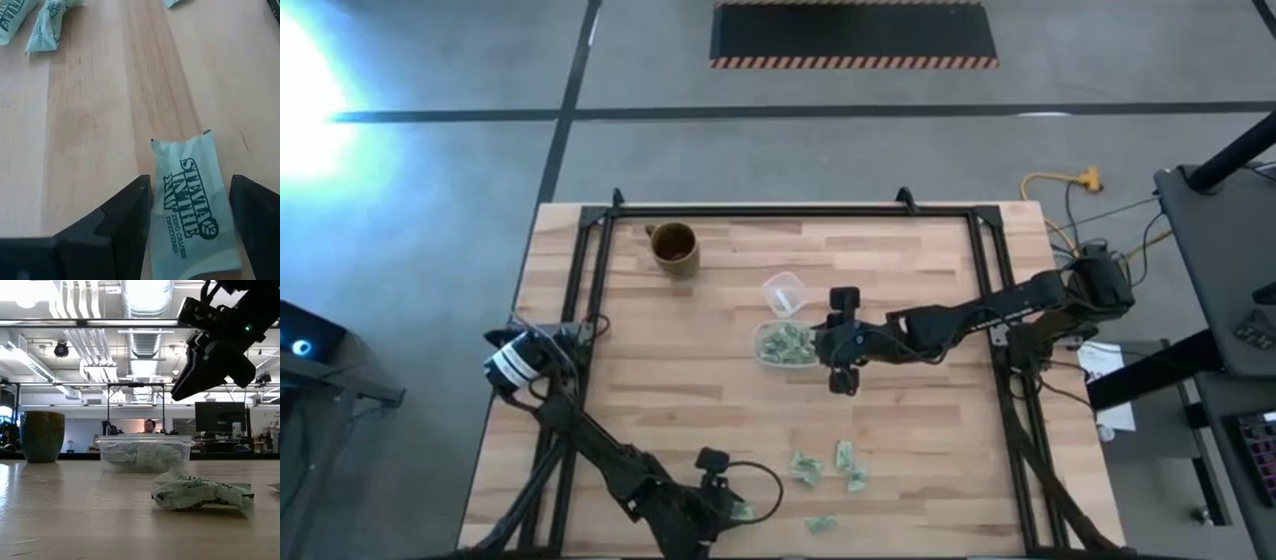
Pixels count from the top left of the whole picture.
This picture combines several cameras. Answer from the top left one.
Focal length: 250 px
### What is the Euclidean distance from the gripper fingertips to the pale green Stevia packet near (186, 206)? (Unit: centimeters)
1.4 centimetres

